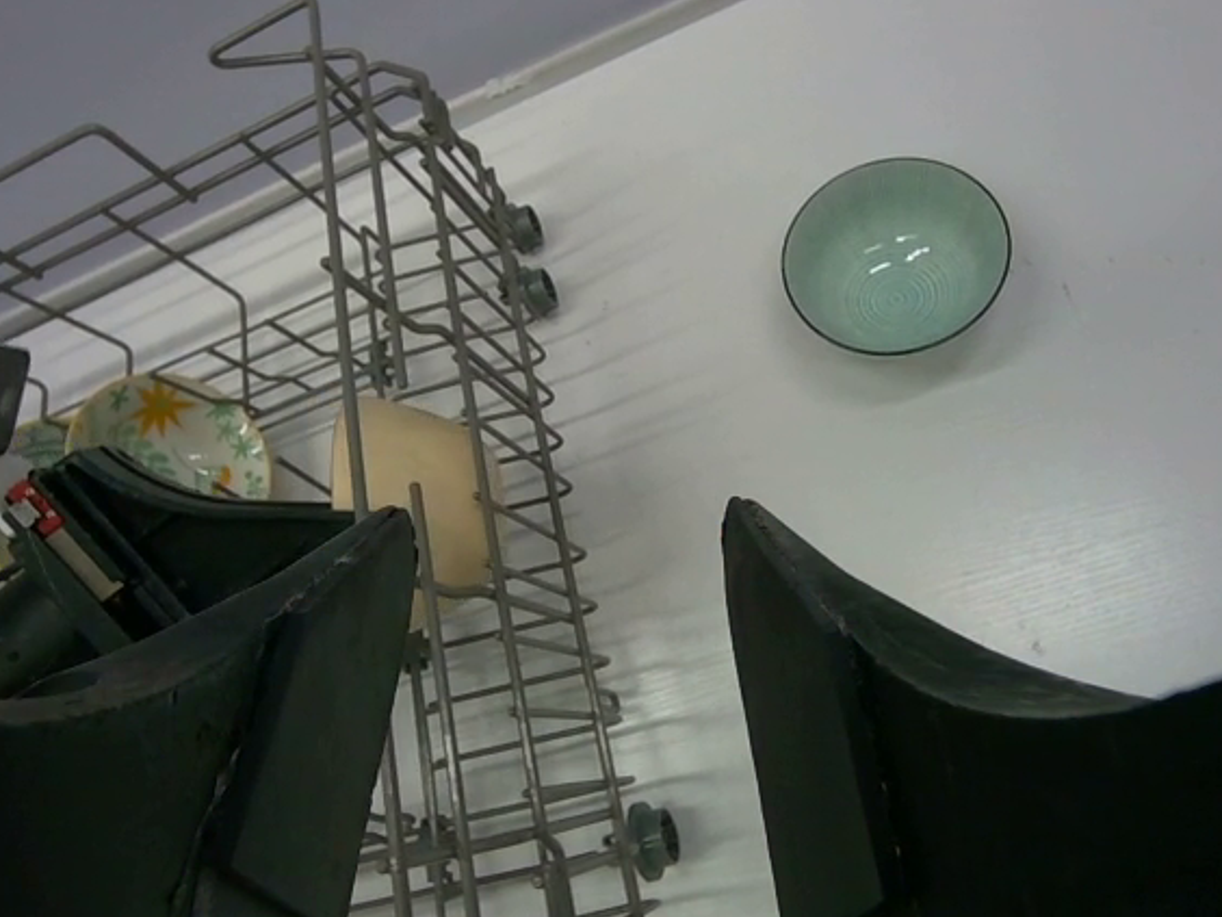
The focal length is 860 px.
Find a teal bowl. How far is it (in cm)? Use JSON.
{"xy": [900, 250], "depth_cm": 48.0}
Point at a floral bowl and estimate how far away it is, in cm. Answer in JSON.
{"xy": [196, 438], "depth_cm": 56.5}
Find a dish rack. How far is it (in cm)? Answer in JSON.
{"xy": [423, 300], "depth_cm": 59.6}
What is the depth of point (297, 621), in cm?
9.4
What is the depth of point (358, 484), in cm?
28.3
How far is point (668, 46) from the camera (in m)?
0.601
